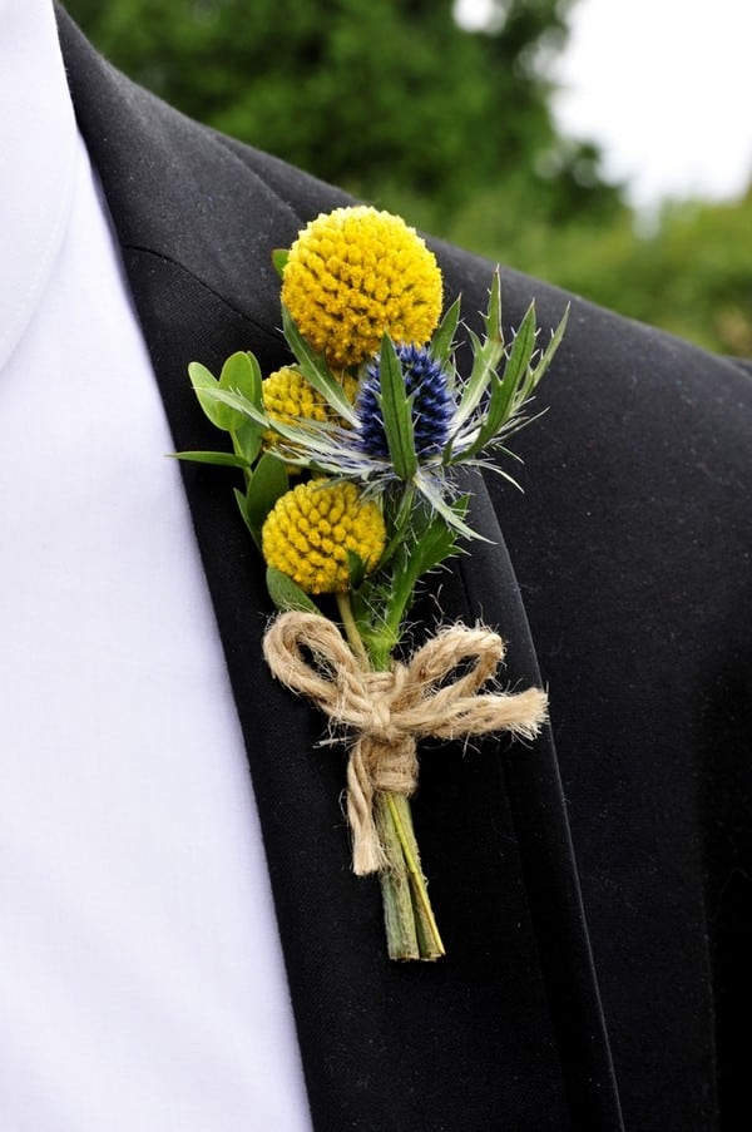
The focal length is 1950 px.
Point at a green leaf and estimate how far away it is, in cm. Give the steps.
Position in the image: (396, 413)
Edges: (385, 335), (406, 480)
Apparent size = sqrt((406 - 385)**2 + (480 - 335)**2) = 147 px
Real size ~ 2.7 cm
Depth = focal length * real size / apparent size = 1950 * 2.7 / 147 = 35.8 cm
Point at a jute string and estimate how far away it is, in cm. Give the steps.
Position in the image: (396, 706)
Edges: (276, 676), (542, 721)
Apparent size = sqrt((542 - 276)**2 + (721 - 676)**2) = 270 px
Real size ~ 5.3 cm
Depth = focal length * real size / apparent size = 1950 * 5.3 / 270 = 38.3 cm
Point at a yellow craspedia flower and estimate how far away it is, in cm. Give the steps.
Position in the image: (361, 283)
Edges: (285, 271), (440, 298)
Apparent size = sqrt((440 - 285)**2 + (298 - 271)**2) = 157 px
Real size ~ 3.1 cm
Depth = focal length * real size / apparent size = 1950 * 3.1 / 157 = 38.5 cm
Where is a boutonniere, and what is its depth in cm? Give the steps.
Position in the image: (375, 513)
Edges: (362, 206), (400, 958)
Apparent size = sqrt((400 - 362)**2 + (958 - 206)**2) = 753 px
Real size ~ 14.7 cm
Depth = focal length * real size / apparent size = 1950 * 14.7 / 753 = 38.1 cm
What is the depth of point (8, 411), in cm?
40.1
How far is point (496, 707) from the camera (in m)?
0.378
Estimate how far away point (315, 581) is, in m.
0.379
